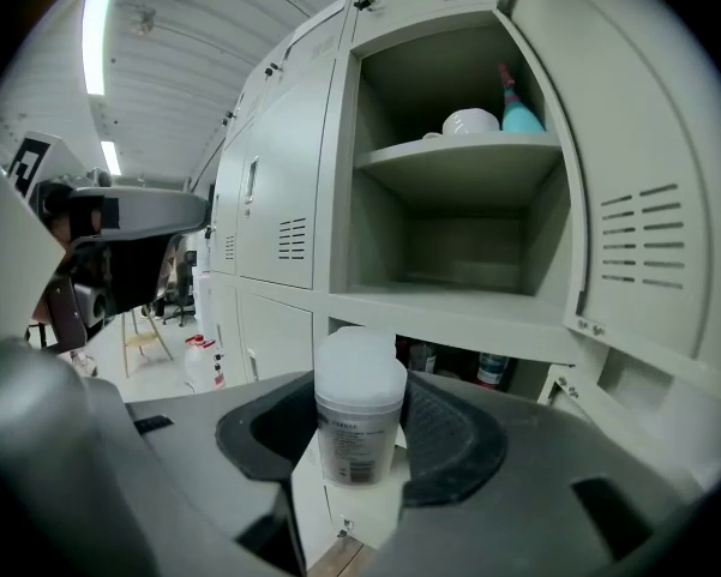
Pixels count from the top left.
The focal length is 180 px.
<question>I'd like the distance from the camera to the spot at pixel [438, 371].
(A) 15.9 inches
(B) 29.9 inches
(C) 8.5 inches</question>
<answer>A</answer>
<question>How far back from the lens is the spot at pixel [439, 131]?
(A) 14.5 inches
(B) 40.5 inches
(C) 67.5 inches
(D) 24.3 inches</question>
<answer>A</answer>
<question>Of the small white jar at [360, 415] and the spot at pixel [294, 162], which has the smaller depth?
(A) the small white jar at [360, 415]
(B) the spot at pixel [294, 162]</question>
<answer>A</answer>
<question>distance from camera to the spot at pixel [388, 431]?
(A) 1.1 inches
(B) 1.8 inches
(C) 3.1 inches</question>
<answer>C</answer>
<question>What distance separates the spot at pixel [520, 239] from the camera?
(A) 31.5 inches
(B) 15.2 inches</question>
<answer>B</answer>
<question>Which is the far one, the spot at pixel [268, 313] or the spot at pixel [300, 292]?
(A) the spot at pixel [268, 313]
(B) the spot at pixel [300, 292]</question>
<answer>A</answer>
